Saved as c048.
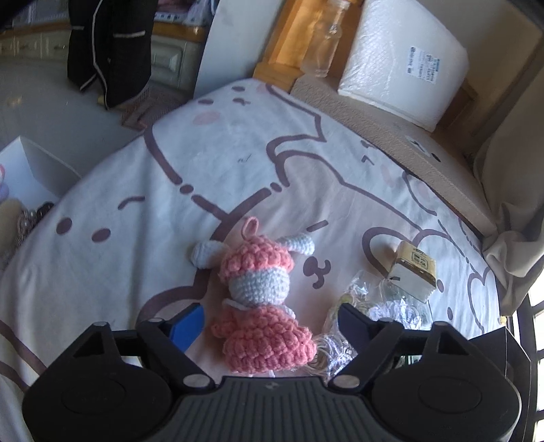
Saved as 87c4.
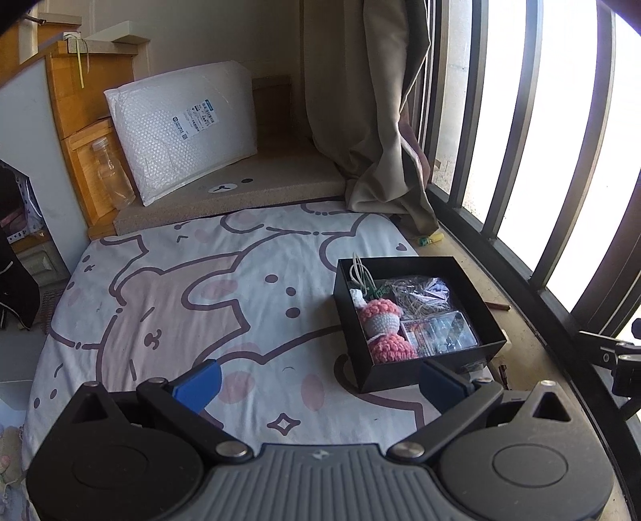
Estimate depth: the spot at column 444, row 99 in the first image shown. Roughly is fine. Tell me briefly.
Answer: Close to 49 cm.
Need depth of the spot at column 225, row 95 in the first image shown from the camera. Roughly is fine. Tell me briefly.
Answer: It's about 36 cm away.
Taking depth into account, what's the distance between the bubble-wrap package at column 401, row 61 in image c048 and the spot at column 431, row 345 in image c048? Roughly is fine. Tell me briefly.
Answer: I'd say 58 cm.
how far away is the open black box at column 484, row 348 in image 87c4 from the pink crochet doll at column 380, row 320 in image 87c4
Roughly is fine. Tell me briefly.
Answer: The distance is about 14 cm.
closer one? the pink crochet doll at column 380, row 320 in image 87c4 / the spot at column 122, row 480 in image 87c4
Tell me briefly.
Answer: The spot at column 122, row 480 in image 87c4 is closest.
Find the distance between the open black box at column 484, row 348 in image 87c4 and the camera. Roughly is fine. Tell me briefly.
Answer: It's roughly 33 cm from the lens.
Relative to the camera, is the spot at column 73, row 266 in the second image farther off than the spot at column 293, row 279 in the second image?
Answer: Yes
